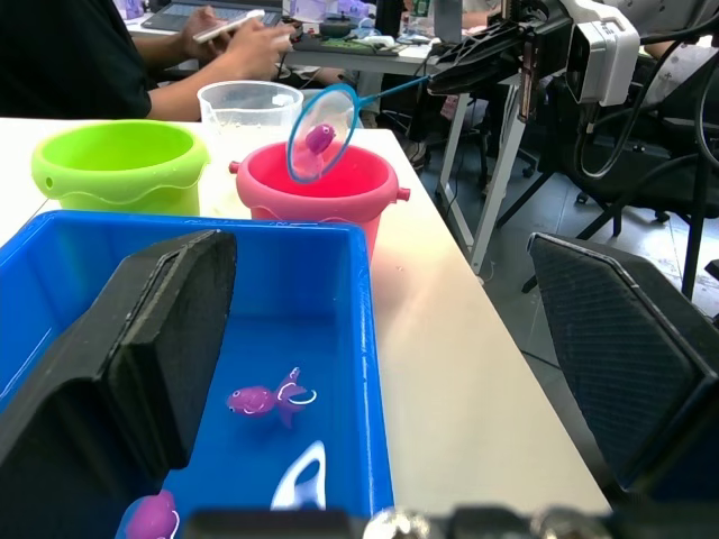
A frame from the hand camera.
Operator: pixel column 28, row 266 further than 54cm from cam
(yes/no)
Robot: no
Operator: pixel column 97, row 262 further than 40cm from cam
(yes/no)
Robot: no
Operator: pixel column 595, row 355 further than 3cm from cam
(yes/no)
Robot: yes
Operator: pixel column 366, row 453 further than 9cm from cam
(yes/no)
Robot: yes
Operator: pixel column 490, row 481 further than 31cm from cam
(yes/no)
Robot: no
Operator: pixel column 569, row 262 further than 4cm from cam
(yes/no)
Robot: yes
